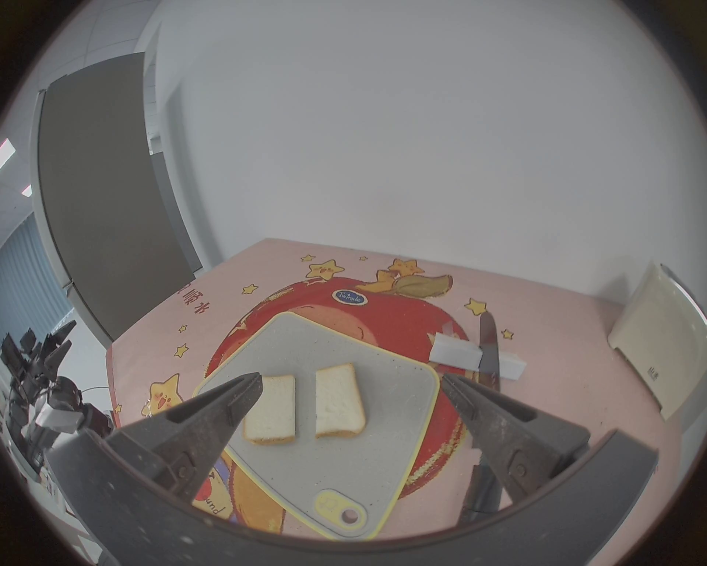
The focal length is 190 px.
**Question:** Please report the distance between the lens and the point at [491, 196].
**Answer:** 0.29 m

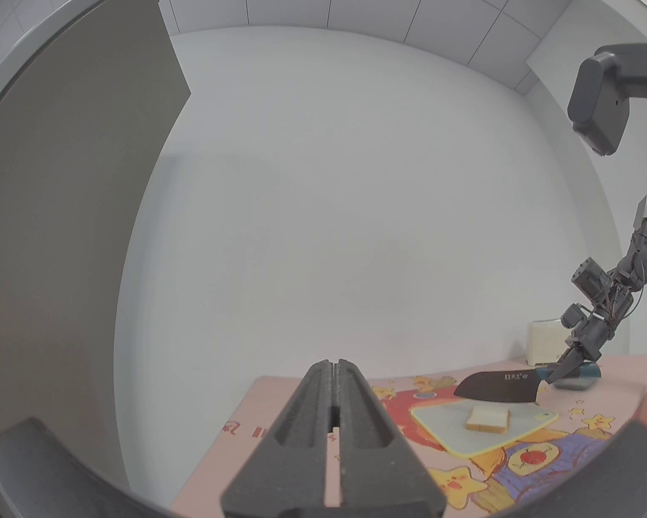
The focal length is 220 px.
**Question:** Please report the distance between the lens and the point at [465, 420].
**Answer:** 0.31 m

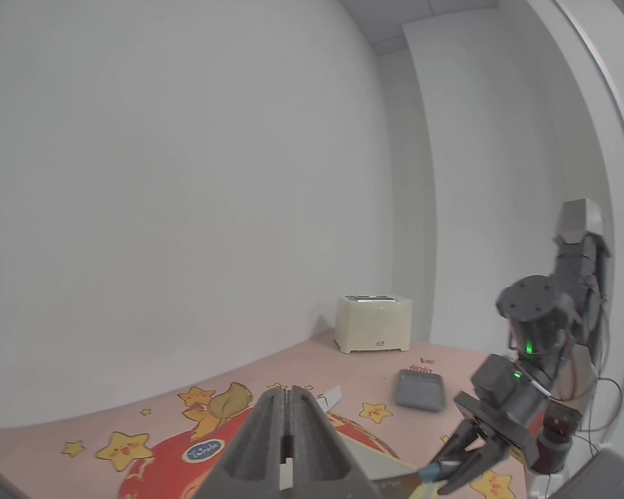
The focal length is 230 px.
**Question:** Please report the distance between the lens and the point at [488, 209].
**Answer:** 1.23 m

